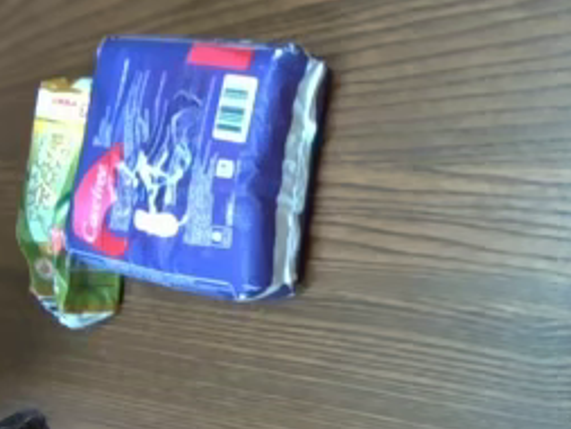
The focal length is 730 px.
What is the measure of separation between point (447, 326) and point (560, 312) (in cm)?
5.8

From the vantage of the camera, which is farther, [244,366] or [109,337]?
[109,337]

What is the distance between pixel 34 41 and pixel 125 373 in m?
0.235

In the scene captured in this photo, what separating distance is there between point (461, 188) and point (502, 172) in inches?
0.90

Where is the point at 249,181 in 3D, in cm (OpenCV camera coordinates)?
(-1.6, -1.6, 36.6)

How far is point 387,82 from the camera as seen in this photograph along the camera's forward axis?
0.393 metres

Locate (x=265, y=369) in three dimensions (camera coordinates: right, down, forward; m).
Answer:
(-0.009, 0.087, 0.424)

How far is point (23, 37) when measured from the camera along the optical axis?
53.6 centimetres

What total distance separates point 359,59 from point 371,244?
0.336ft

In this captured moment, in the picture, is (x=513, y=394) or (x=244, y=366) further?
(x=244, y=366)

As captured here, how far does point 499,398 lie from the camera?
1.163ft

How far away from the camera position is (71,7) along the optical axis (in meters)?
0.515

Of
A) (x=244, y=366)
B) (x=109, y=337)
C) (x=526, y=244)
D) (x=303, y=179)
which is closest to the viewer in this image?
(x=526, y=244)

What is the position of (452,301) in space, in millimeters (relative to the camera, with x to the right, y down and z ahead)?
(86, 45, 369)

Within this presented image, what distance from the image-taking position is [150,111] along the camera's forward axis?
15.69 inches

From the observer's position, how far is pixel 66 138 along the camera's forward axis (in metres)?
0.450

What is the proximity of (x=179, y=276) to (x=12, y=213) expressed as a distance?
19.5 centimetres

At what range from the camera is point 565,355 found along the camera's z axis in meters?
0.339

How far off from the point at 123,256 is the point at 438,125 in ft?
0.591

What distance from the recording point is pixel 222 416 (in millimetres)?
438

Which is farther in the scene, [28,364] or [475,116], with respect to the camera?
[28,364]

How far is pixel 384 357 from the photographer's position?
387mm

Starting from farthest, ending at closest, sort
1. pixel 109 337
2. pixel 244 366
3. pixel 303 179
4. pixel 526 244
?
pixel 109 337, pixel 244 366, pixel 303 179, pixel 526 244
